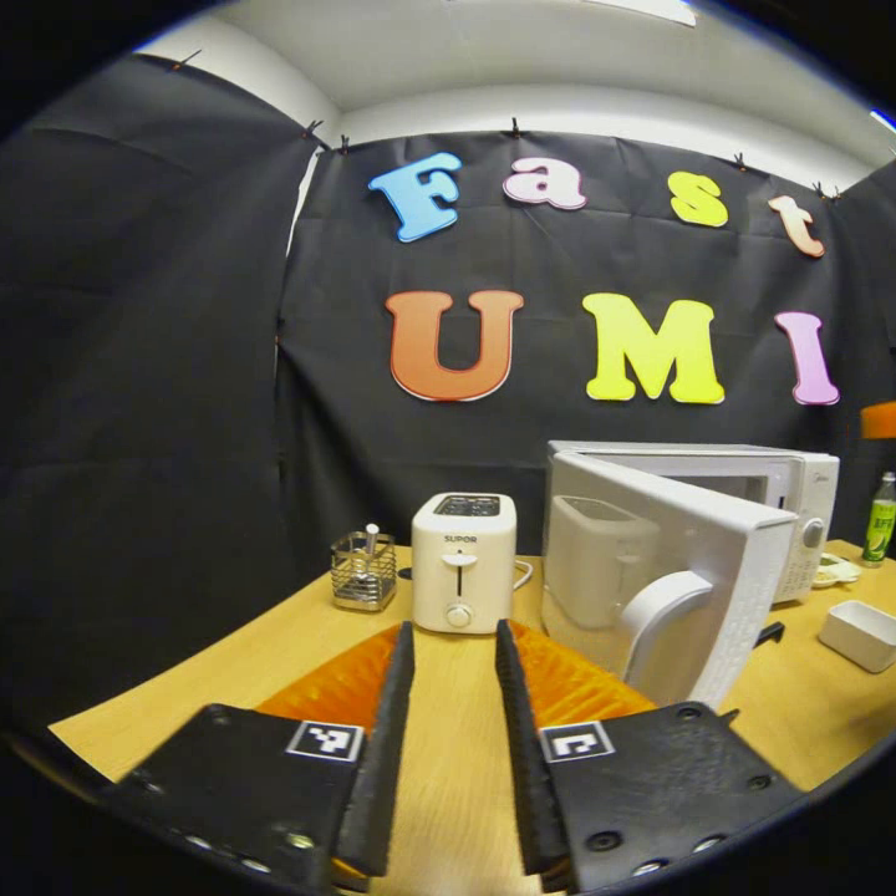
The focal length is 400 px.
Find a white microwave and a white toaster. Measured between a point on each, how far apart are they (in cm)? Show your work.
White microwave: at (783, 477), depth ≈ 38.1 cm
White toaster: at (462, 530), depth ≈ 43.1 cm
Gap in the image plane ≈ 40.5 cm
Depth gap = 43.1 - 38.1 = 5.0 cm
Total distance = √(gap in the image plane² + depth gap²) = √(40.5² + 5.0²) = 40.8 cm
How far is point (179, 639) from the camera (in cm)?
58.7
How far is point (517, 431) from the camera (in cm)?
87.7
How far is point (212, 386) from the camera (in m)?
0.692
